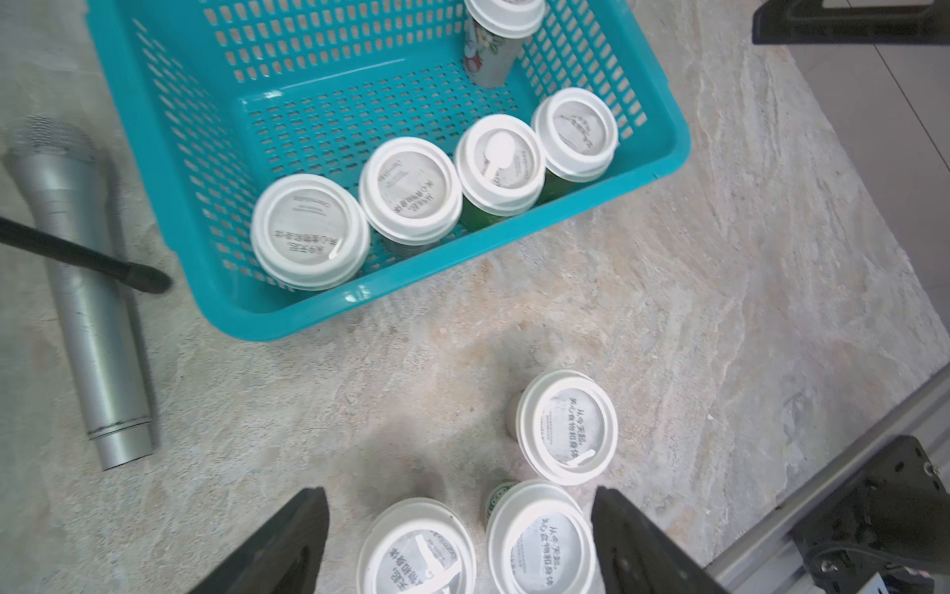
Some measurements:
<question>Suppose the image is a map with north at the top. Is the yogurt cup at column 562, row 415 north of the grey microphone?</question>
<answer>No.</answer>
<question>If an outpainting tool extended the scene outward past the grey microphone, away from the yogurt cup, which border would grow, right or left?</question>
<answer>Left.</answer>
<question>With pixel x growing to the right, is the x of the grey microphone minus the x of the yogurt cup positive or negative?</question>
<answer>Negative.</answer>
